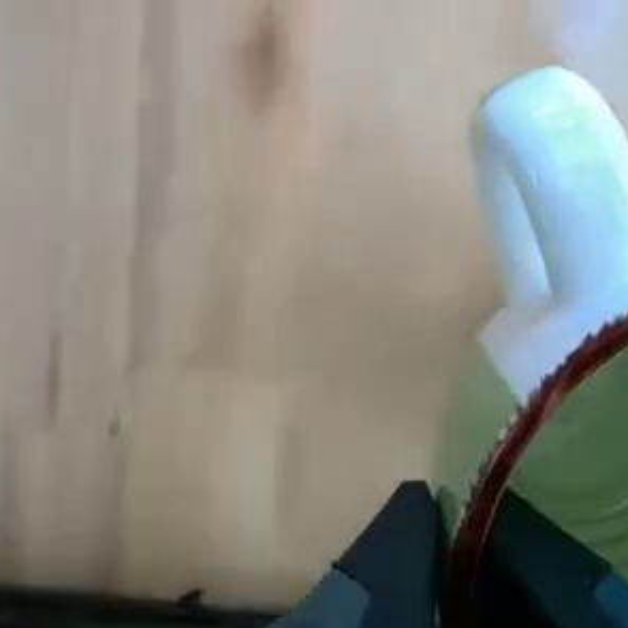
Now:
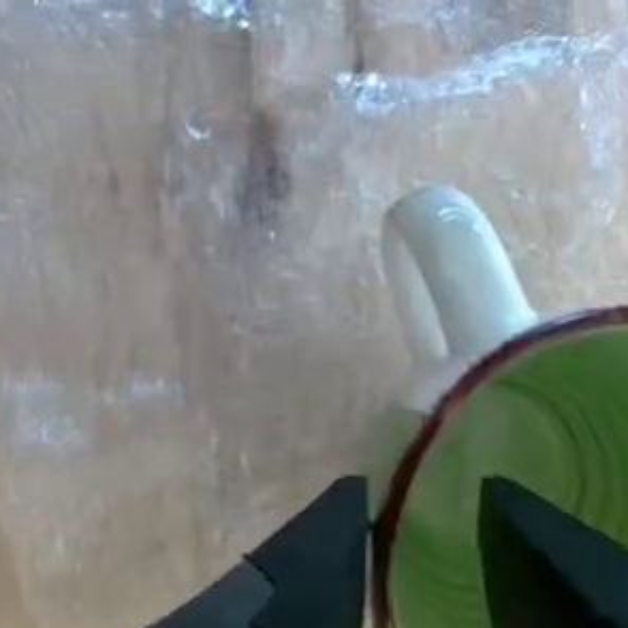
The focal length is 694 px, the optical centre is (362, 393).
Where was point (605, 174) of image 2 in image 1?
out of view
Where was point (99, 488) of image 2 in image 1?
out of view
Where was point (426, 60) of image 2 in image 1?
out of view
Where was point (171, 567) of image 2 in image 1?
out of view
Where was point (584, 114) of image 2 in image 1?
out of view
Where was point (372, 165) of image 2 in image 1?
out of view
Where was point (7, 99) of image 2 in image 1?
out of view
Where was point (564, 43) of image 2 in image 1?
out of view
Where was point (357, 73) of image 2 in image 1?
out of view
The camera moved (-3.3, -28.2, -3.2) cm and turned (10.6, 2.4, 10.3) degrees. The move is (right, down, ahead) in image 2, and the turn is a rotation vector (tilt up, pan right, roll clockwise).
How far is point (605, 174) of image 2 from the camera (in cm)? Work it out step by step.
In image 1: out of view, so can't triangulate
Depth by eye ≈ 22.2 cm
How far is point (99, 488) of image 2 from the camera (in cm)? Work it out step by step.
In image 1: out of view, so can't triangulate
Depth by eye ≈ 21.0 cm
